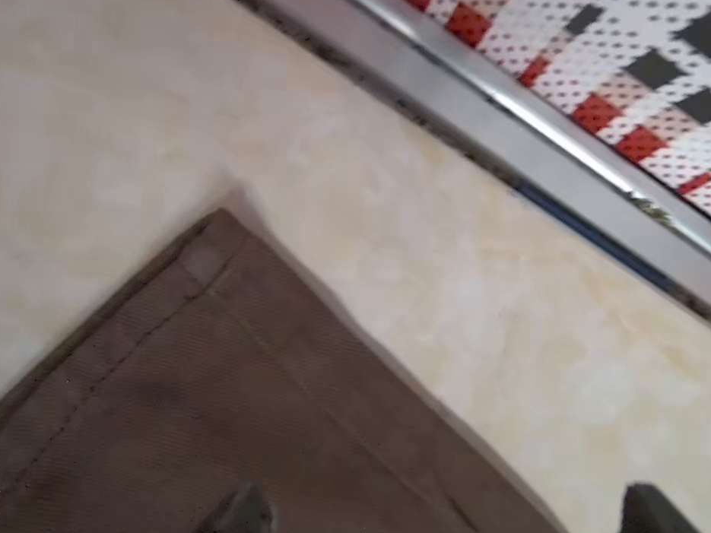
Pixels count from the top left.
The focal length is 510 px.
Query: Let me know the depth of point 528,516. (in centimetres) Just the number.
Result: 21.5
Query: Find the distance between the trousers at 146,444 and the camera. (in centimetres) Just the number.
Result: 19.8
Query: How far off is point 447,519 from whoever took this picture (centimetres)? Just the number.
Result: 21.0
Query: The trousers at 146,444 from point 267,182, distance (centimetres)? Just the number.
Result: 9.7
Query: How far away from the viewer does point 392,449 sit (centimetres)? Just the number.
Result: 20.9
